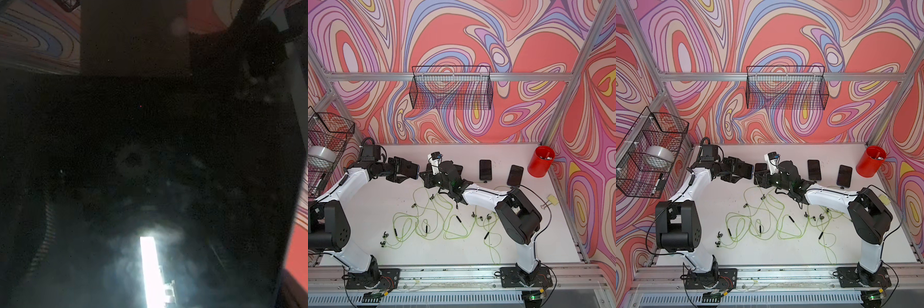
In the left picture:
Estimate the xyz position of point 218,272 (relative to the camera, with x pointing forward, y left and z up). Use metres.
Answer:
(0.090, -0.015, -0.025)

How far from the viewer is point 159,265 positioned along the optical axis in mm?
89

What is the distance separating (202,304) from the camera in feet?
0.31

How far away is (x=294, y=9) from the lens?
6.0 cm

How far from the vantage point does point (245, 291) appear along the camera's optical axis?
9.3cm

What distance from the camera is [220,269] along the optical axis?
90mm

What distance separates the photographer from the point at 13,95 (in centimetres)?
6.6

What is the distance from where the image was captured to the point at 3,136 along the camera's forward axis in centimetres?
7.1

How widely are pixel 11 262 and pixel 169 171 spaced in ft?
0.14

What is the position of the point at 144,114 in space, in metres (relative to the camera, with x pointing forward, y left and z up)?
(0.070, 0.002, 0.008)

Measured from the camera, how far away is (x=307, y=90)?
6.7 cm

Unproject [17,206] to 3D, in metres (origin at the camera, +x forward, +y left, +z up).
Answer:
(0.080, 0.031, -0.011)

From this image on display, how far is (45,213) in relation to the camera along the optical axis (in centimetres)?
8.1

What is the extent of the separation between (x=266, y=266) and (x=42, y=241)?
0.171 ft
